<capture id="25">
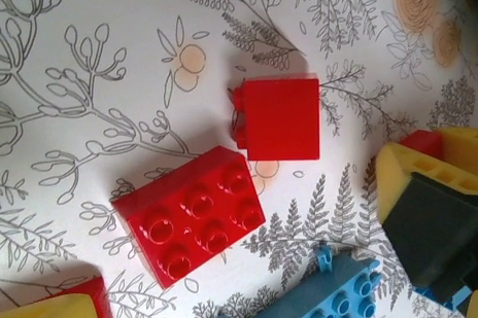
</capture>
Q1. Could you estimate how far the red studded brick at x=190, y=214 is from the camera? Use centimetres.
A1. 14.0 centimeters

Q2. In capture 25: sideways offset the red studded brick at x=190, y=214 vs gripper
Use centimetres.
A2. left: 3.2 centimeters

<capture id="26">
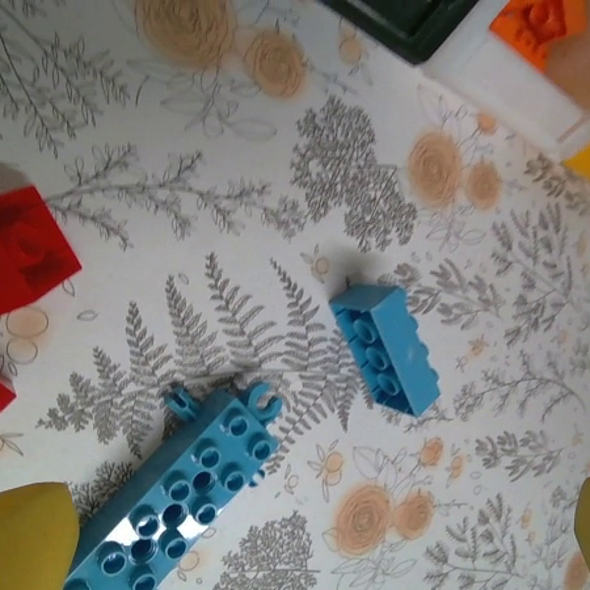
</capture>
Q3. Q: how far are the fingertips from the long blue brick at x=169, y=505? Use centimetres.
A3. 12.0 centimeters

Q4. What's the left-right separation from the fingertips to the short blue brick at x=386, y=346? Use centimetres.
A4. right: 2.8 centimeters

